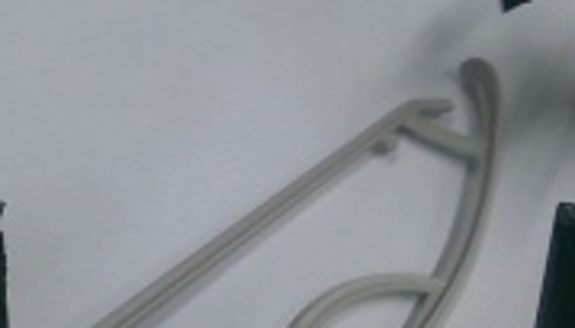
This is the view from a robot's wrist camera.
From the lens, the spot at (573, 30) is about 0.547 m away.
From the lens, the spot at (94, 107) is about 0.390 m away.
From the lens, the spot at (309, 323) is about 0.328 m away.
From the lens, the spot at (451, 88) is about 0.472 m away.
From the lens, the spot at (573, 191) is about 0.433 m away.
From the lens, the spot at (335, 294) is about 0.342 m away.
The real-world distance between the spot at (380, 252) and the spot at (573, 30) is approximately 0.280 m.
